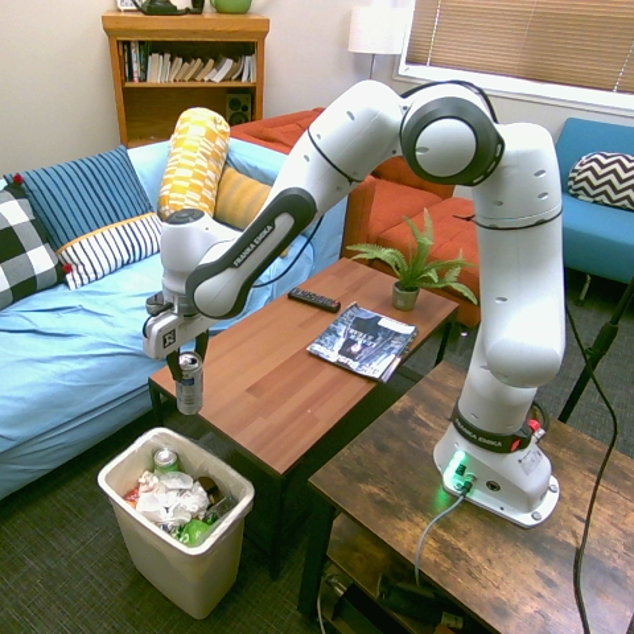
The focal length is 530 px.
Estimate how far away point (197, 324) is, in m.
1.007
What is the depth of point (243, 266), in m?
0.784
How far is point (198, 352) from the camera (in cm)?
107.1
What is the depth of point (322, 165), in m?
0.734
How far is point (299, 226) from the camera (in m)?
0.752
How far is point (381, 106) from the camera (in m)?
0.684
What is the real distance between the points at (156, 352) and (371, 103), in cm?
53.7
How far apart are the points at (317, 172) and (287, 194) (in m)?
0.053
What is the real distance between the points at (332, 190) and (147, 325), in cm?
39.1
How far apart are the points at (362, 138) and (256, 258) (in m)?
0.220
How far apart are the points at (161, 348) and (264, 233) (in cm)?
31.6
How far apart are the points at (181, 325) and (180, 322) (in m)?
0.012
